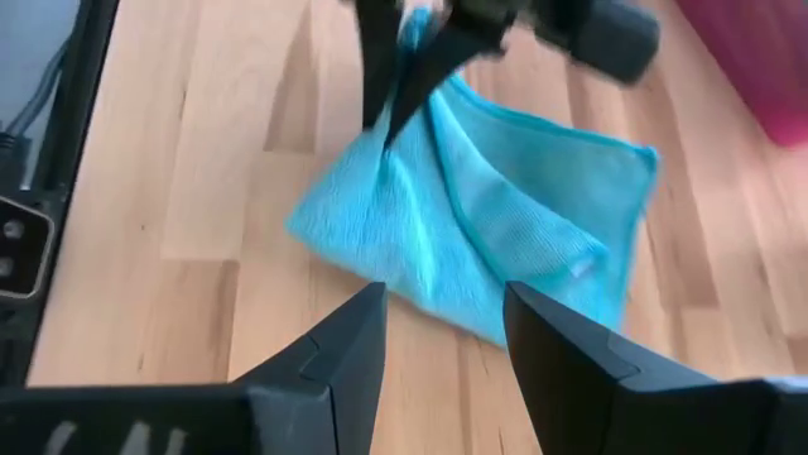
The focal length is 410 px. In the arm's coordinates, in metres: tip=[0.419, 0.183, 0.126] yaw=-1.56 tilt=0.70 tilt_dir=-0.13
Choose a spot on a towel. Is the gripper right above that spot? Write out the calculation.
Towel: at (493, 229)
Going straight down, the gripper lands at: (402, 336)
Gap right in the image ~ 0.053 m
Gap up in the image ~ 0.062 m
Image right, in the arm's axes = (cos(yaw), sin(yaw)) = (cos(-1.56), sin(-1.56)) = (0.011, -1.000)
Image up, in the arm's axes = (-sin(yaw), cos(yaw)) = (1.000, 0.011)
Move = gap right * image right + gap up * image up = 0.053 * (0.011, -1.000) + 0.062 * (1.000, 0.011) = (0.063, -0.052) m
New position = tip + move = (0.419, 0.183) + (0.063, -0.052) = (0.482, 0.131) m
Distance to move = sqrt(0.063**2 + (-0.052)**2) = 0.082 m
Lined up (within 0.02 m)? 0.082 >= 0.02, so no
